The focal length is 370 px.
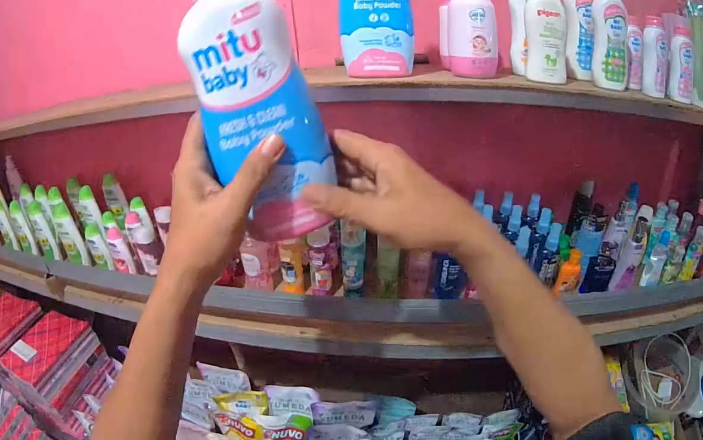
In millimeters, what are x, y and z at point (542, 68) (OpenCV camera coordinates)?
(252, -186, 396)

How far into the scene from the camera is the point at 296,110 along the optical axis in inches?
10.24

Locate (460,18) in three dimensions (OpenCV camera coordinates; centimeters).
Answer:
(14.2, -24.0, 38.5)

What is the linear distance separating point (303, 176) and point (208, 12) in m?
0.143

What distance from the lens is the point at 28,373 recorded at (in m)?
0.554

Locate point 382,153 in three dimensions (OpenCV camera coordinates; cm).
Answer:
(2.5, -5.0, 27.9)

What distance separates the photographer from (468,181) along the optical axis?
2.225 ft

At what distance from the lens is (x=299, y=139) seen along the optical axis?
0.268 metres

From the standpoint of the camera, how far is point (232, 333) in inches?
21.43

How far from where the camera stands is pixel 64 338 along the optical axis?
671 millimetres

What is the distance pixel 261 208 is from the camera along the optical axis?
28.7 centimetres

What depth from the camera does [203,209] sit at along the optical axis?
0.238m

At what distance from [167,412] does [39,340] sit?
2.461 ft

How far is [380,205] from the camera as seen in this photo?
0.258 metres

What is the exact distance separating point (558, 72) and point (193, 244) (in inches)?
18.41
